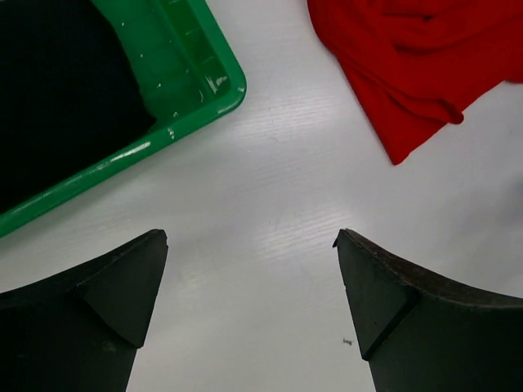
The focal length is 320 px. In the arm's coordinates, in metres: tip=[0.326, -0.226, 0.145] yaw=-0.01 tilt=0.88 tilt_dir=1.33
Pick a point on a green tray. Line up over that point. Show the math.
Green tray: at (188, 71)
Where the gripper would land: (217, 213)
Gap right in the image ≈ -0.023 m
Gap up in the image ≈ 0.117 m
Image right, in the arm's axes = (cos(yaw), sin(yaw)) = (cos(-0.01), sin(-0.01)) = (1.000, -0.010)
Image up, in the arm's axes = (-sin(yaw), cos(yaw)) = (0.010, 1.000)
Move = gap right × image right + gap up × image up = -0.023 × (1.000, -0.010) + 0.117 × (0.010, 1.000) = (-0.022, 0.117) m
Goal = tip + move = (0.326, -0.226) + (-0.022, 0.117) = (0.304, -0.109) m
Length of the move = √((-0.022)² + 0.117²) = 0.119 m
Lined up before moving (within 0.02 m)? 0.119 ≥ 0.02, so no
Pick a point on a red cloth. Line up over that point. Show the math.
Red cloth: at (418, 60)
Where the gripper would land: (217, 213)
Gap right in the image ≈ 0.193 m
Gap up in the image ≈ 0.142 m
Image right, in the arm's axes = (cos(yaw), sin(yaw)) = (cos(-0.01), sin(-0.01)) = (1.000, -0.010)
Image up, in the arm's axes = (-sin(yaw), cos(yaw)) = (0.010, 1.000)
Move = gap right × image right + gap up × image up = 0.193 × (1.000, -0.010) + 0.142 × (0.010, 1.000) = (0.194, 0.140) m
Goal = tip + move = (0.326, -0.226) + (0.194, 0.140) = (0.520, -0.086) m
Length of the move = √(0.194² + 0.140²) = 0.239 m
Lined up before moving (within 0.02 m)? 0.239 ≥ 0.02, so no
